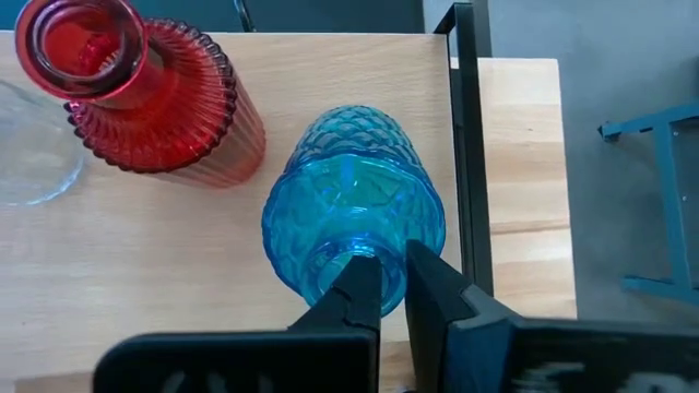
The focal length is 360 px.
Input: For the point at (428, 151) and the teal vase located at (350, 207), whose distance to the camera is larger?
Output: That would be the point at (428, 151).
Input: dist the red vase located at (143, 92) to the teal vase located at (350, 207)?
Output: Best guess: 2.6 in.
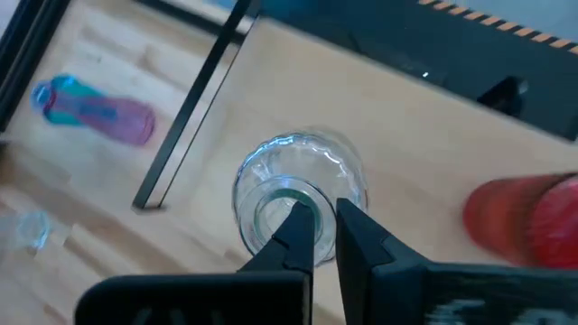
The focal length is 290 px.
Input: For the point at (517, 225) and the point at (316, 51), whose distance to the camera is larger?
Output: That would be the point at (316, 51).
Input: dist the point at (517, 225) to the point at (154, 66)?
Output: Best guess: 19.7 in.
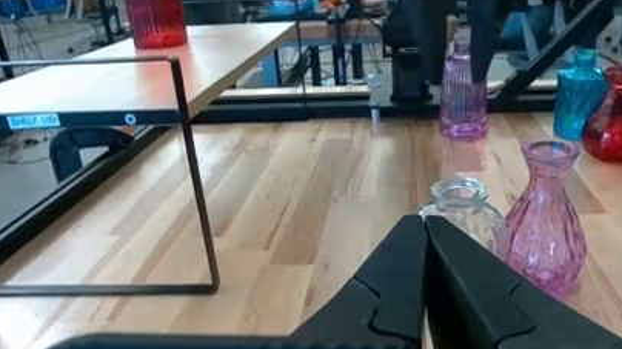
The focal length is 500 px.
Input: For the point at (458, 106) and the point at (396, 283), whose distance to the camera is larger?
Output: That would be the point at (458, 106).
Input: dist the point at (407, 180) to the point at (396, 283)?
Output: Best guess: 18.9 in.
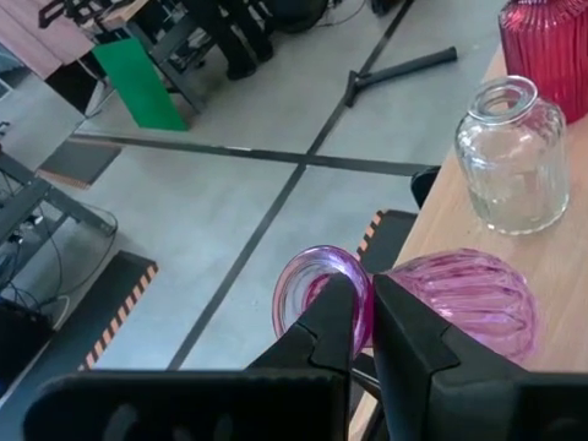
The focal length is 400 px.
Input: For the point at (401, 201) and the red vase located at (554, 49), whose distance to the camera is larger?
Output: That would be the point at (401, 201).
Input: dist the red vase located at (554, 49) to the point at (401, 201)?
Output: Best guess: 57.2 in.
